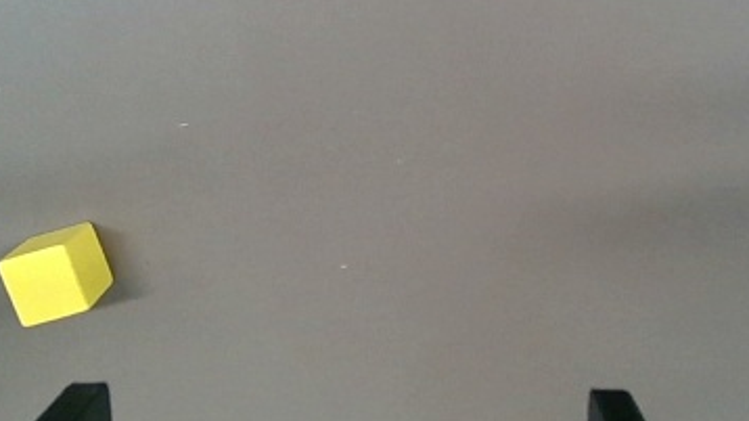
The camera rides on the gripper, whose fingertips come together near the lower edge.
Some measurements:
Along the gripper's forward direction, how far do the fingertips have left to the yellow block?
36.5 cm
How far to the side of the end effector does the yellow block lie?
left 22.0 cm
